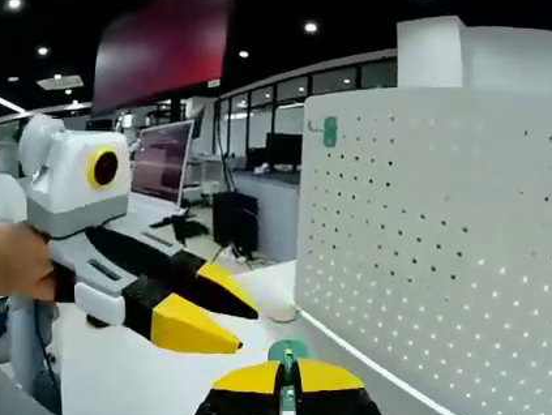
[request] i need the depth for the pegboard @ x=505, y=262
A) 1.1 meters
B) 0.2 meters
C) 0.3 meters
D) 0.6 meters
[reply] B) 0.2 meters
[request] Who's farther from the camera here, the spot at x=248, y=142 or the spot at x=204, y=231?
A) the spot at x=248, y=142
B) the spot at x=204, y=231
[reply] A) the spot at x=248, y=142
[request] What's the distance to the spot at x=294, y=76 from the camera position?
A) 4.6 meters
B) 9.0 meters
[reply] A) 4.6 meters
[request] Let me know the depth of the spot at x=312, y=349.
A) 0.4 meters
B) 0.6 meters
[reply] A) 0.4 meters
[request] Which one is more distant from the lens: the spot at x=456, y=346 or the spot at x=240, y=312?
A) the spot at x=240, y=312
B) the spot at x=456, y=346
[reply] B) the spot at x=456, y=346
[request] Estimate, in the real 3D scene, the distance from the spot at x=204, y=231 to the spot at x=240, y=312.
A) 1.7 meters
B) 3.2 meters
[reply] B) 3.2 meters
